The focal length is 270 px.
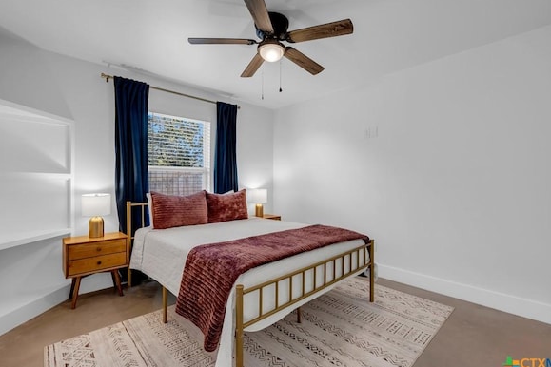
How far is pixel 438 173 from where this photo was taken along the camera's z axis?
121 inches

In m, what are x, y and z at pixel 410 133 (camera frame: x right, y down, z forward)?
(1.65, -0.61, 3.29)

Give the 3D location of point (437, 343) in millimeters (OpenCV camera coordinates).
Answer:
(1261, 1247, 2108)

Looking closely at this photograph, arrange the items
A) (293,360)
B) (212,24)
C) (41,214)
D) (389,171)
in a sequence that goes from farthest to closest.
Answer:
(389,171), (41,214), (212,24), (293,360)

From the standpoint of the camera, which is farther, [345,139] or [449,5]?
[345,139]

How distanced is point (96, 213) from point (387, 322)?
119 inches

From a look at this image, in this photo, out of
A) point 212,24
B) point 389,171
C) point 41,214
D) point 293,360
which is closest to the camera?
point 293,360

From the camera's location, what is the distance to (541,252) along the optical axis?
2.45 meters

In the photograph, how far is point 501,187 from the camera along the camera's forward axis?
104 inches

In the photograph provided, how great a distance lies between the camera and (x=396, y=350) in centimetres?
204

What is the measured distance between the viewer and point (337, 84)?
12.4ft

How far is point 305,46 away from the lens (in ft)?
8.81

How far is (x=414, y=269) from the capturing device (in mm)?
3302

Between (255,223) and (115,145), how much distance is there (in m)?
1.92

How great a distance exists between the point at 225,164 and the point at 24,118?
2.34m

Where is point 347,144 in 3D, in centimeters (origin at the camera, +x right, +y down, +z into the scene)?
(107, -58, 397)

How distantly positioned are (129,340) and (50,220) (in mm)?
1585

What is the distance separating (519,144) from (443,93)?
899 mm

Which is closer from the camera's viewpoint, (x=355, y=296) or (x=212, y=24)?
(x=212, y=24)

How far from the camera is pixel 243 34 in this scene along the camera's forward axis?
98.4 inches

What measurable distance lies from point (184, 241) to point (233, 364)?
104cm

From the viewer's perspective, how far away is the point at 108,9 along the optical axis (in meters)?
2.17

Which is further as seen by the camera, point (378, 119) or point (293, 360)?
point (378, 119)
